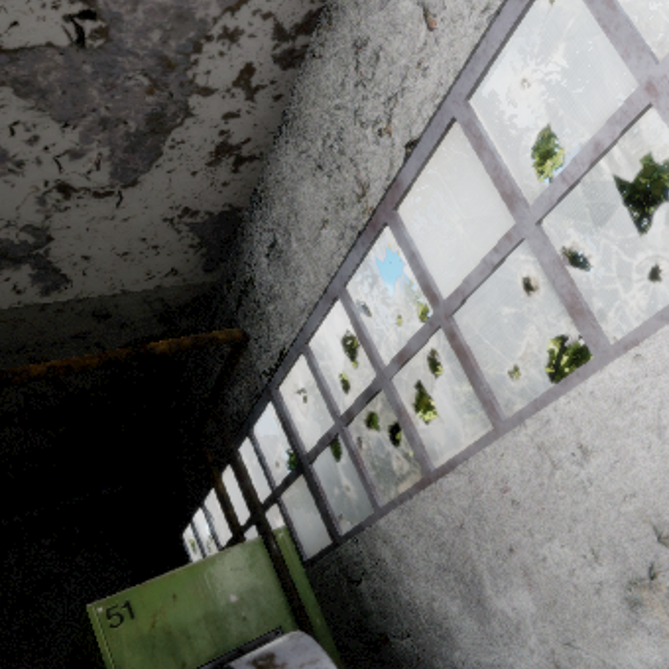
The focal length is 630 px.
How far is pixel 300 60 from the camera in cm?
673

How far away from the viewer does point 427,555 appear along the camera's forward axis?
6.49 metres

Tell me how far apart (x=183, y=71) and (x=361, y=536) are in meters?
5.36

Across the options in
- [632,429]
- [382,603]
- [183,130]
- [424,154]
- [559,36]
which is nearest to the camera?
[632,429]

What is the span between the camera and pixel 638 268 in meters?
7.93

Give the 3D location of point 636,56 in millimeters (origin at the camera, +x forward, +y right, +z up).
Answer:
(3624, 1816, 1660)

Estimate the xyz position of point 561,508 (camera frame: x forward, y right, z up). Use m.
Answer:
(4.70, 1.82, -1.39)

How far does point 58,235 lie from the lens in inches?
306

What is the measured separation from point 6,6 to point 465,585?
20.2 ft

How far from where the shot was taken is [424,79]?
5.23 meters

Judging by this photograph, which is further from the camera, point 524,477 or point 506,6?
point 524,477

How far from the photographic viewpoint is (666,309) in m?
3.70

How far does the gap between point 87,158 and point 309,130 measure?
86.5 inches

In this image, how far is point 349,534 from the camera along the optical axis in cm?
803

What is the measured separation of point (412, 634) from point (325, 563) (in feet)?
6.42

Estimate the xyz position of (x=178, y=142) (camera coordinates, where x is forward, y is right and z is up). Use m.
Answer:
(7.16, -1.55, 1.98)

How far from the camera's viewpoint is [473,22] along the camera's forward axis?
15.3ft

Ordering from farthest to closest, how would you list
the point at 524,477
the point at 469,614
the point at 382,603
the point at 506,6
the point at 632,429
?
the point at 382,603
the point at 469,614
the point at 524,477
the point at 506,6
the point at 632,429

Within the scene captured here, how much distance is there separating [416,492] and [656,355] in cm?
339

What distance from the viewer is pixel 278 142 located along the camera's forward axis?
24.7 feet

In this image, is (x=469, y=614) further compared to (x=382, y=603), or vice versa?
(x=382, y=603)

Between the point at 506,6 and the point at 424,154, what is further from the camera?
the point at 424,154

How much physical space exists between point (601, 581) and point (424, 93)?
4.16 m
